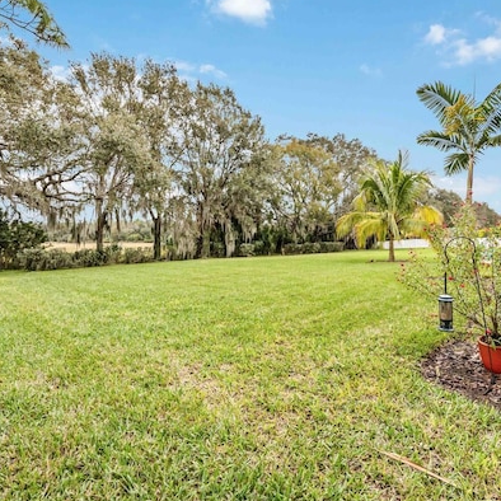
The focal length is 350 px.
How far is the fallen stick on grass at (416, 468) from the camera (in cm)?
157.8
